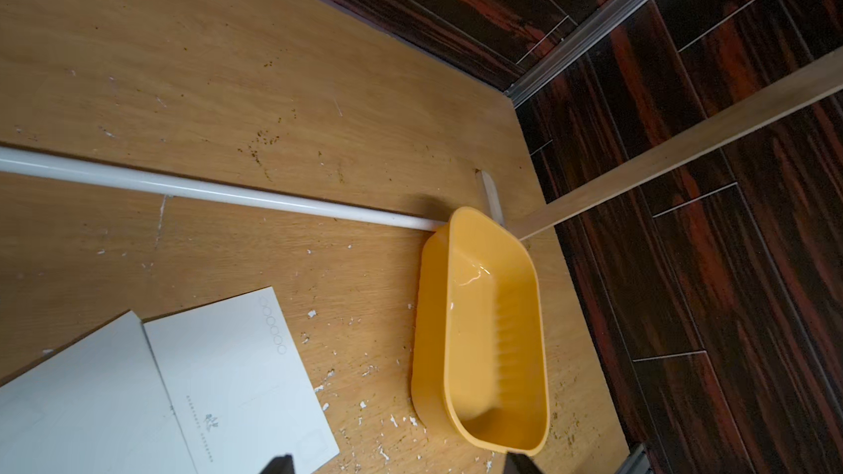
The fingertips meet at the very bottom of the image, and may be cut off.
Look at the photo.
How far must the arm move sideways so the gripper is aligned with the yellow tray @ (482, 343) in centimeters? Digits only. Use signs: + is right.
11.4

Quick one: depth of the yellow tray @ (482, 343) in centimeters? Digits only.
42.7

